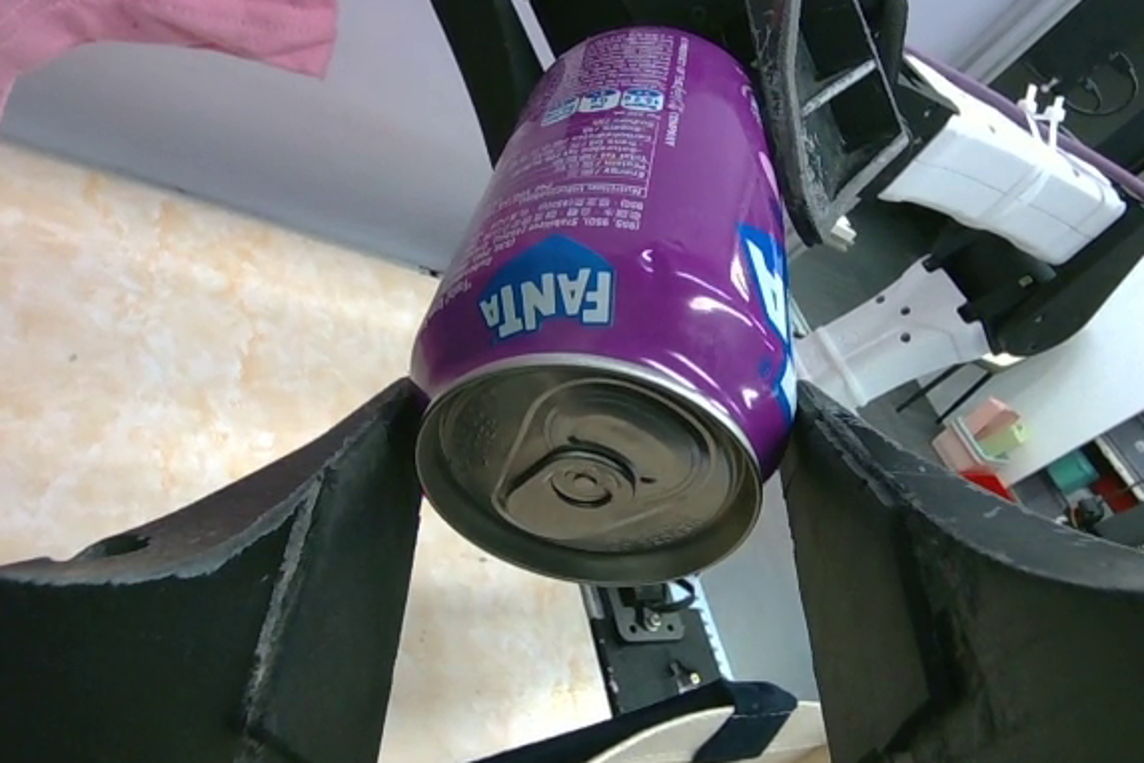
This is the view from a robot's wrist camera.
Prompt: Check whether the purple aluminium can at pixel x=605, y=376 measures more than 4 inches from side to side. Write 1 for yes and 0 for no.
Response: 0

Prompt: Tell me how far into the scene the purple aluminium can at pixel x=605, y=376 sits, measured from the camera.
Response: 10.9 centimetres.

